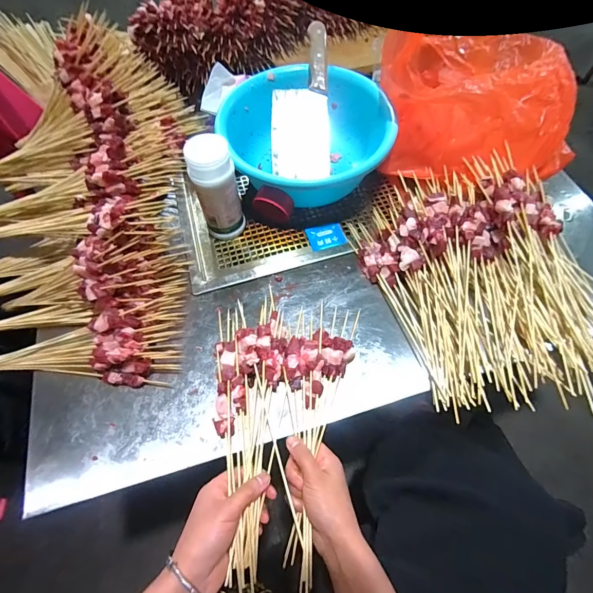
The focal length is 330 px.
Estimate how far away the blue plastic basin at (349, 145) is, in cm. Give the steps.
Edges: (214, 131), (397, 131)
Real size: about 33.6 cm
Size in pixels = 397 - 214 = 183 px
Depth = focal length * real size / size in pixels = 330 * 33.6 / 183 = 60.6 cm
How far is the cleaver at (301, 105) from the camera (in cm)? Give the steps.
Edges: (311, 22), (315, 180)
Real size: about 28.9 cm
Size in pixels = sqrt((315 - 311)^2 + (180 - 22)^2) = 158 px
Depth = focal length * real size / size in pixels = 330 * 28.9 / 158 = 60.4 cm
